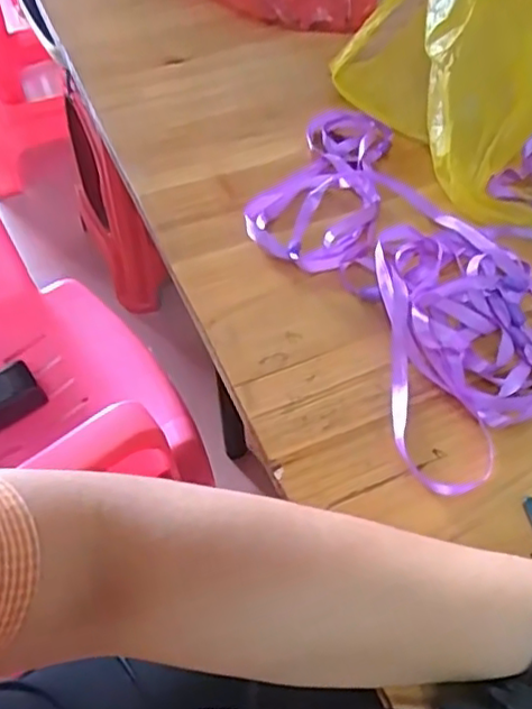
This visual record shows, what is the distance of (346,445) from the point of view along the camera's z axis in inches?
15.95

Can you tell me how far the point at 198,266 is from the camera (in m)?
0.503

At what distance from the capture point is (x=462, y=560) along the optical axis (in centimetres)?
29.1

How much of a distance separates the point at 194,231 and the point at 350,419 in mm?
199

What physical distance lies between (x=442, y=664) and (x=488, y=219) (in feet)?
1.101

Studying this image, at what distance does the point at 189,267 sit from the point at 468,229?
20.1 centimetres

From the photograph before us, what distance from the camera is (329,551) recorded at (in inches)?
11.49

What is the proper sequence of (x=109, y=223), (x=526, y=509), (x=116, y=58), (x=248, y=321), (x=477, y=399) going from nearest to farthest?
(x=526, y=509), (x=477, y=399), (x=248, y=321), (x=116, y=58), (x=109, y=223)

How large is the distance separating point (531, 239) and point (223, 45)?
1.237 ft

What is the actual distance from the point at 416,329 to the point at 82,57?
1.665 ft

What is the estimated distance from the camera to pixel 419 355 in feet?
1.442

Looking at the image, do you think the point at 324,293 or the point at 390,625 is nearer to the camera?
the point at 390,625

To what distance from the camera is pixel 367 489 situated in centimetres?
38.8

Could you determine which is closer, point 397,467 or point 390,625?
point 390,625

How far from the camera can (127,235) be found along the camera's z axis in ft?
4.789

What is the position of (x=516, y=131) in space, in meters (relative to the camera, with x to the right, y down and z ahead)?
(0.180, -0.159, 0.503)

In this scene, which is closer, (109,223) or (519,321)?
(519,321)

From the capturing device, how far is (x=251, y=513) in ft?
0.999

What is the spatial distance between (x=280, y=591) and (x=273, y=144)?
0.399m

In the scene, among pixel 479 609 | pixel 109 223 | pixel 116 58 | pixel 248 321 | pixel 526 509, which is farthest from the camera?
pixel 109 223

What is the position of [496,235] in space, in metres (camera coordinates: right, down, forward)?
(0.166, -0.085, 0.500)

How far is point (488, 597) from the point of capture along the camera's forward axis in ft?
0.917

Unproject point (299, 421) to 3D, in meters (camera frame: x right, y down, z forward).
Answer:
(0.020, 0.040, 0.416)
